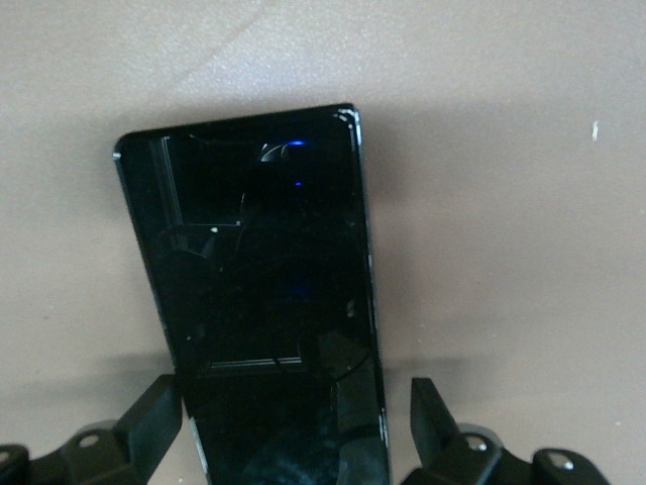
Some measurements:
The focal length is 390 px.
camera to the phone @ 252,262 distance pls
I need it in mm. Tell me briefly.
The phone @ 252,262 is at a depth of 121mm.
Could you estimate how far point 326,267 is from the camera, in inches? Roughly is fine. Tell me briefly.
Point 326,267 appears at a camera distance of 5in.
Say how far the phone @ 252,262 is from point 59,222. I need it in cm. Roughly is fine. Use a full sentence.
Measured in 3D, the distance from the phone @ 252,262 to point 59,222 is 7cm.
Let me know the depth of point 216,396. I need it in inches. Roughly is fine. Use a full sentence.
From where the picture was taken, point 216,396 is about 5in away.
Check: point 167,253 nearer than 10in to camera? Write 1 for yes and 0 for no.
1
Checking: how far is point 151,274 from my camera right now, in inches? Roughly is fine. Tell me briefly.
The depth of point 151,274 is 5in.
